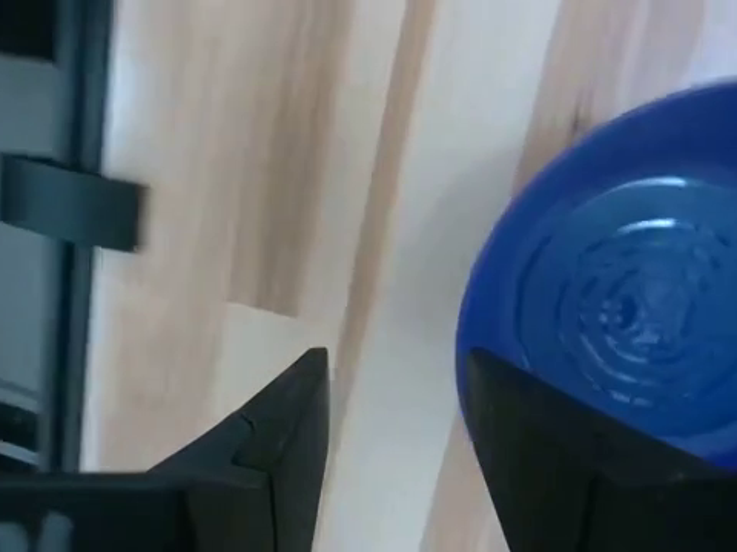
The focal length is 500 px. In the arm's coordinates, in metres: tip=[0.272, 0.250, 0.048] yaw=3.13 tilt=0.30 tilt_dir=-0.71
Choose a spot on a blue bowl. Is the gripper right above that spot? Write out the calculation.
Blue bowl: pixel (651, 285)
Spot straight below the gripper: (420, 310)
Error right in the image ≈ 0.065 m
Error up in the image ≈ 0.012 m
Image right, in the arm's axes = (cos(yaw), sin(yaw)) = (cos(3.13), sin(3.13)) = (-1.000, 0.012)
Image up, in the arm's axes = (-sin(yaw), cos(yaw)) = (-0.012, -1.000)
Move = error right × image right + error up × image up = 0.065 × (-1.000, 0.012) + 0.012 × (-0.012, -1.000) = (-0.065, -0.011) m
Target = tip + move = (0.272, 0.250) + (-0.065, -0.011) = (0.207, 0.239) m
Length of the move = √((-0.065)² + (-0.011)²) = 0.066 m
Lined up (within 0.02 m)? 0.066 ≥ 0.02, so no
